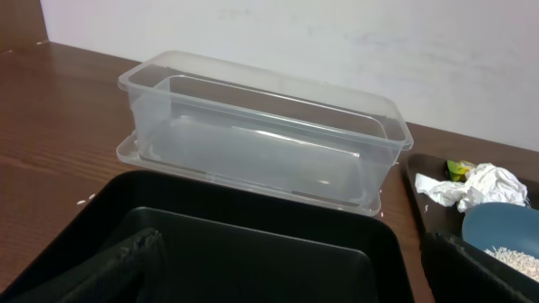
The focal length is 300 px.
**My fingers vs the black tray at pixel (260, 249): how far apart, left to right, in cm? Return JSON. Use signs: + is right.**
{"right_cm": -3.0}

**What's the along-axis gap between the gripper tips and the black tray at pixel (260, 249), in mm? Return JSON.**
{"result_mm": 136}

